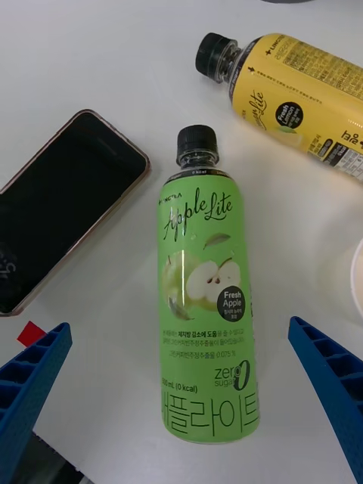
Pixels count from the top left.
How wide should I open the fingers to get around the bottle at <204, 302>? [centimetres] Use a full sentence.
The bottle at <204, 302> has a width of 5.9 centimeters.
Compute the real length of the bottle at <204, 302>. [centimetres] Use a full sentence.
Measured along its longest side, the bottle at <204, 302> is about 20.4 centimeters.
